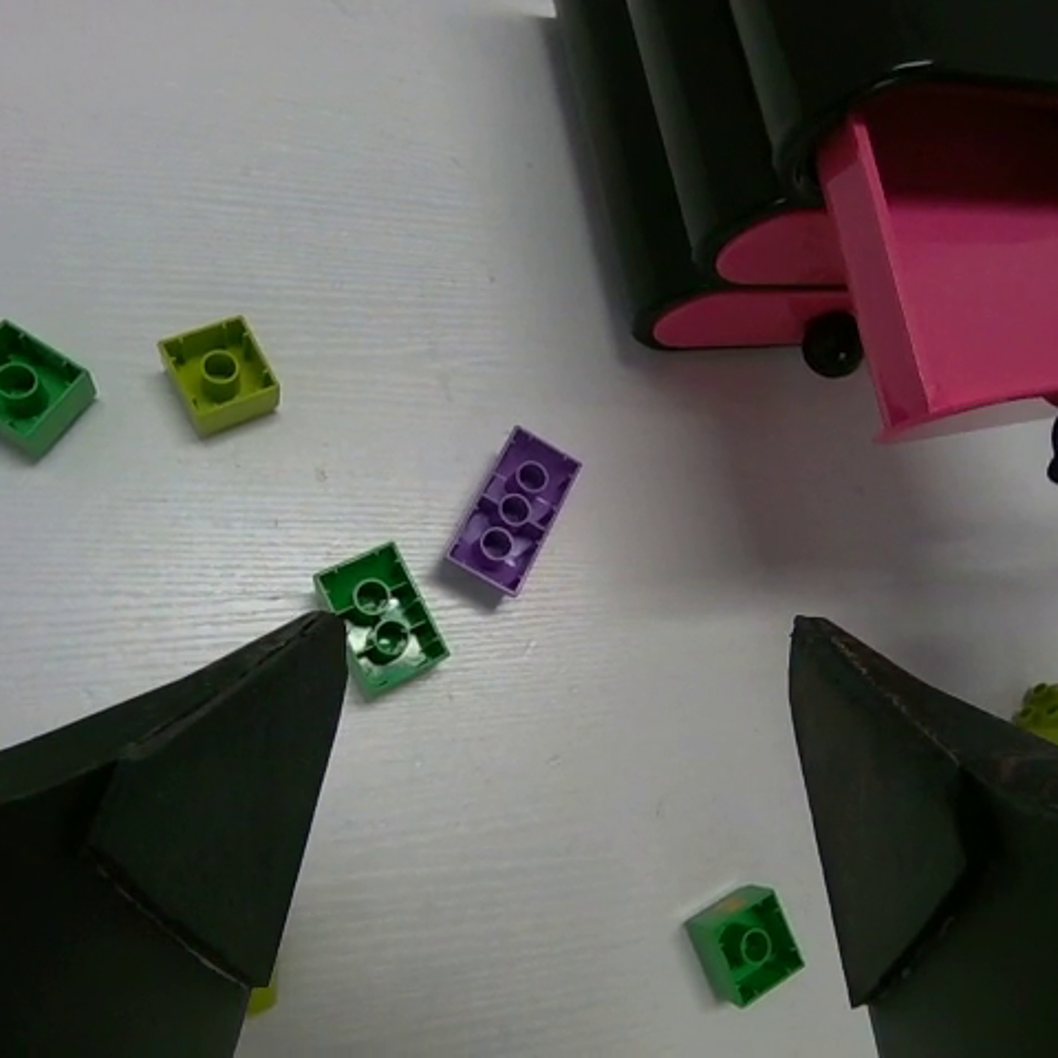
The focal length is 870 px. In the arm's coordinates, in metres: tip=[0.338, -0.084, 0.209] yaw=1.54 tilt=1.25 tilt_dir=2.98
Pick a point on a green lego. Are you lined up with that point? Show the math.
Green lego: at (16, 384)
Spot straight below the gripper: (383, 743)
Offset right in the image: about -0.138 m
Offset up in the image: about 0.113 m
Image right, in the arm's axes = (cos(yaw), sin(yaw)) = (cos(1.54), sin(1.54)) = (0.031, 1.000)
Image up, in the arm's axes = (-sin(yaw), cos(yaw)) = (-1.000, 0.031)
Move = offset right * image right + offset up * image up = -0.138 * (0.031, 1.000) + 0.113 * (-1.000, 0.031) = (-0.117, -0.134) m
Target = tip + move = (0.338, -0.084) + (-0.117, -0.134) = (0.221, -0.218) m
Length of the move = sqrt((-0.117)^2 + (-0.134)^2) = 0.178 m
Lined up (within 0.02 m)? 0.178 >= 0.02, so no
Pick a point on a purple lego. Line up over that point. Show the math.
Purple lego: at (510, 519)
Spot straight below the gripper: (383, 743)
Offset right in the image: about 0.041 m
Offset up in the image: about 0.090 m
Image right, in the arm's axes = (cos(yaw), sin(yaw)) = (cos(1.54), sin(1.54)) = (0.031, 1.000)
Image up, in the arm's axes = (-sin(yaw), cos(yaw)) = (-1.000, 0.031)
Move = offset right * image right + offset up * image up = 0.041 * (0.031, 1.000) + 0.090 * (-1.000, 0.031) = (-0.089, 0.044) m
Target = tip + move = (0.338, -0.084) + (-0.089, 0.044) = (0.249, -0.040) m
Length of the move = sqrt((-0.089)^2 + 0.044^2) = 0.099 m
Lined up before the move (within 0.02 m)? 0.099 >= 0.02, so no
